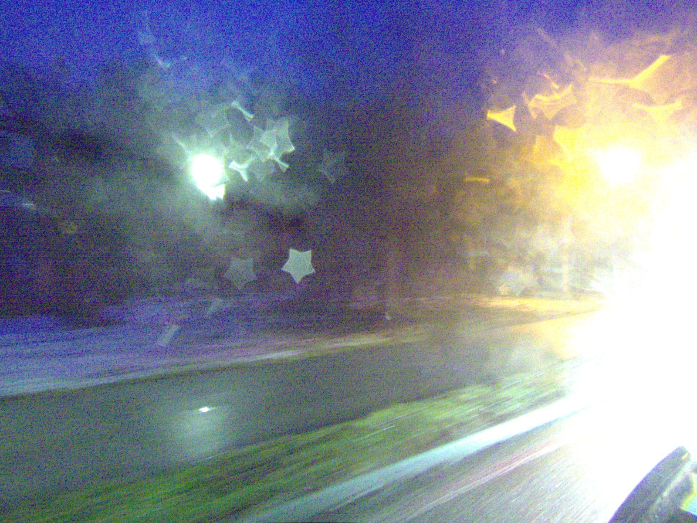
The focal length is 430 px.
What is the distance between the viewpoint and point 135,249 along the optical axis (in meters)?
16.8

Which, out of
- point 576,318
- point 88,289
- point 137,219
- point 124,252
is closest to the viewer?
point 576,318

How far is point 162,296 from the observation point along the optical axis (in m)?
15.3

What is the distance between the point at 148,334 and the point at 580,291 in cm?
1914

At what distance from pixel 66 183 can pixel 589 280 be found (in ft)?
91.0

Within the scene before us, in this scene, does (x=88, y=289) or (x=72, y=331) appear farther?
(x=88, y=289)

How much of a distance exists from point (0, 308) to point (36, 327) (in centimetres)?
525

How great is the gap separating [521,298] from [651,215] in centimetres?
1846

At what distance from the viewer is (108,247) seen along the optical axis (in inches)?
687

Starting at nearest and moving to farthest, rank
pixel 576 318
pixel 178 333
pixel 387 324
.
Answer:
pixel 178 333 < pixel 387 324 < pixel 576 318

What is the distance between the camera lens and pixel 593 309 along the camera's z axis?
42.9 ft

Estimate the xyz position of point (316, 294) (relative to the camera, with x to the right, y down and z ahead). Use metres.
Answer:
(-1.21, 1.18, 16.05)

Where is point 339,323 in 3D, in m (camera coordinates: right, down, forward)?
(-0.23, 1.44, 10.40)

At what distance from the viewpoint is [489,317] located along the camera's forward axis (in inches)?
423

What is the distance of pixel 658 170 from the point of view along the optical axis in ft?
60.2

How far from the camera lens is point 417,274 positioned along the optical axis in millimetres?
18888

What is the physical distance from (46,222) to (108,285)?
13.2 feet

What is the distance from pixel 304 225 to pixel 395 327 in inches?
437

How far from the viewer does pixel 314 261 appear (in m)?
17.9

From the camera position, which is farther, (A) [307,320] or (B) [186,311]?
(B) [186,311]

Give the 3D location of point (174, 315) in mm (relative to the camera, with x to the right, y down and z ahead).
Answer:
(-5379, 1604, 12969)

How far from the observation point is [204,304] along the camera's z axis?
48.0 ft

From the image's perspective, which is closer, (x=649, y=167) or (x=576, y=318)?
(x=576, y=318)
